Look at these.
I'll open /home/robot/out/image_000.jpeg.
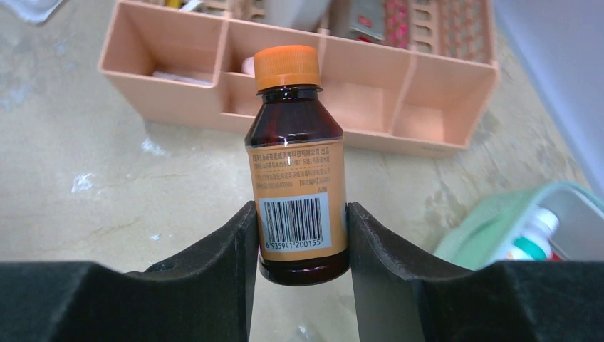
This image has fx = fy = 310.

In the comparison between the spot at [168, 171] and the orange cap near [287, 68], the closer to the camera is the orange cap near [287, 68].
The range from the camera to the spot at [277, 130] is 0.115m.
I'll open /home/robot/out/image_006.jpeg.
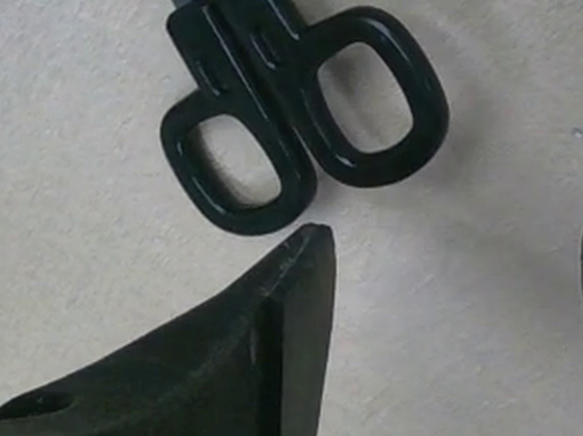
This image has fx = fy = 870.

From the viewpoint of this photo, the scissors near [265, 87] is 0.178m away.
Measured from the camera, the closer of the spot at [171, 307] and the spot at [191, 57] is the spot at [191, 57].
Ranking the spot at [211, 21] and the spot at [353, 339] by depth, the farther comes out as the spot at [353, 339].
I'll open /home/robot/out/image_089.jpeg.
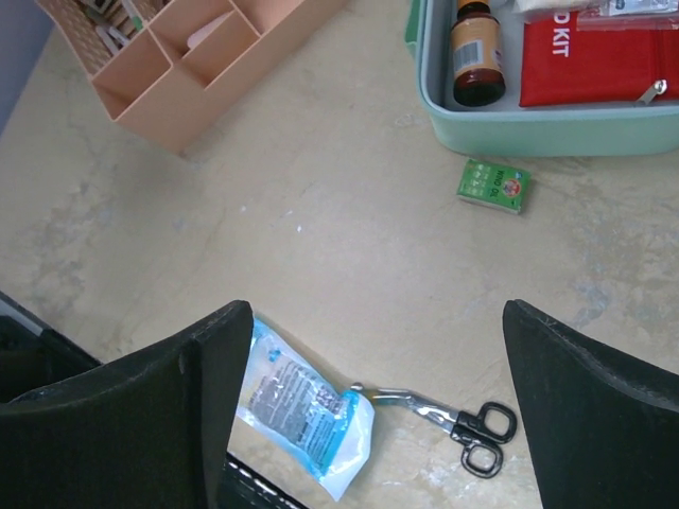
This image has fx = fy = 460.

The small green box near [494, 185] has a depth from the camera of 0.388m.
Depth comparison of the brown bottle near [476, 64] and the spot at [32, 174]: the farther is the spot at [32, 174].
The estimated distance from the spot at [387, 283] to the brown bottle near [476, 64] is 0.206m.
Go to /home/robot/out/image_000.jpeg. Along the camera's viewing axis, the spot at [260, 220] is 0.125m out.
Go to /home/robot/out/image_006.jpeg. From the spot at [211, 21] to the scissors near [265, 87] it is 0.017m.
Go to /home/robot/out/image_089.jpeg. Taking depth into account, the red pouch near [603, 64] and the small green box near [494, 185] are 0.130m apart.
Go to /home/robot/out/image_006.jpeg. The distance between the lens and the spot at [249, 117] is 0.180m.
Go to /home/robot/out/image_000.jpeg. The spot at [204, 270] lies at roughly 0.068m from the camera.
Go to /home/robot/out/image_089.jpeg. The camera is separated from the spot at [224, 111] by 0.532m.
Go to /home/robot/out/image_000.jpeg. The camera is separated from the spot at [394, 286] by 0.069m.
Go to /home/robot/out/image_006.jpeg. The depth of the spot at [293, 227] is 0.193m.
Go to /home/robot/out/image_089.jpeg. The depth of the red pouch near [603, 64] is 0.359m.
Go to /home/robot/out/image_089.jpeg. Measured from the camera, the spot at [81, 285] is 0.570m away.
